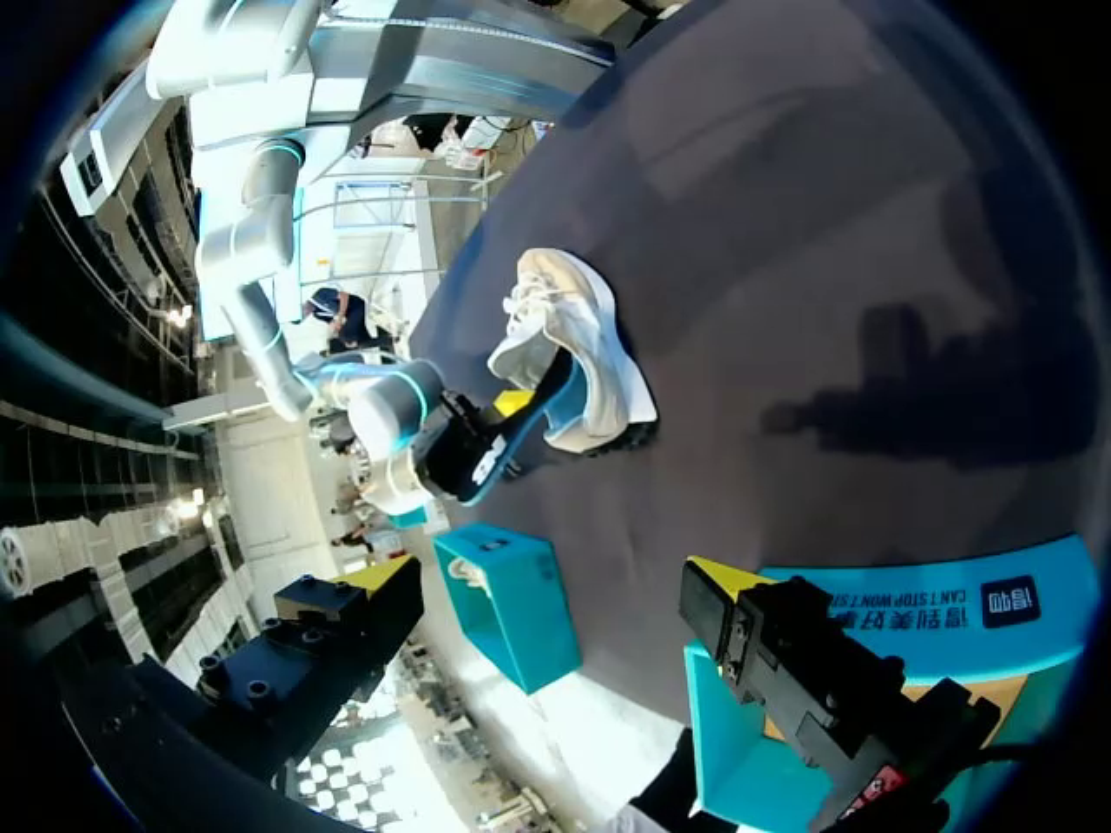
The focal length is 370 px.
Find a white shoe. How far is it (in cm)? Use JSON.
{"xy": [561, 304], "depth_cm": 39.5}
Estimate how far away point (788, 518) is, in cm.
28.6
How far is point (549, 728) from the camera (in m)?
3.089
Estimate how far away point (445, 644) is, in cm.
573.3
